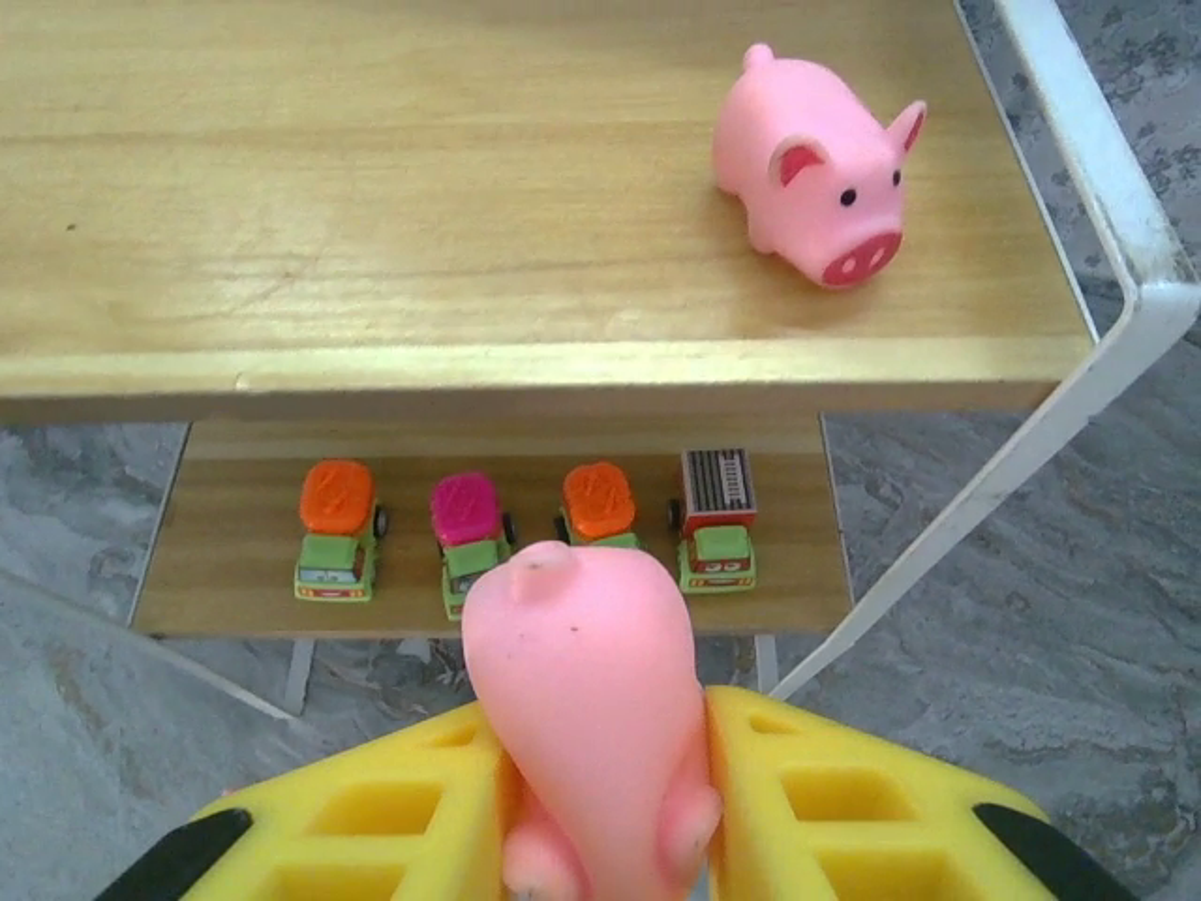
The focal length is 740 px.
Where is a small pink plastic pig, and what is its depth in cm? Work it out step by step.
Position in the image: (811, 164)
Edges: (781, 256), (844, 85)
Size in pixels = √((844 - 781)² + (256 - 85)²) = 182 px
Physical size ≈ 3.5 cm
Distance = focal length × physical size / size in pixels = 740 × 3.5 / 182 = 14.2 cm
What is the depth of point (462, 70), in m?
0.184
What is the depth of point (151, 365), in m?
0.141
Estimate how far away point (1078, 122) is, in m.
0.138
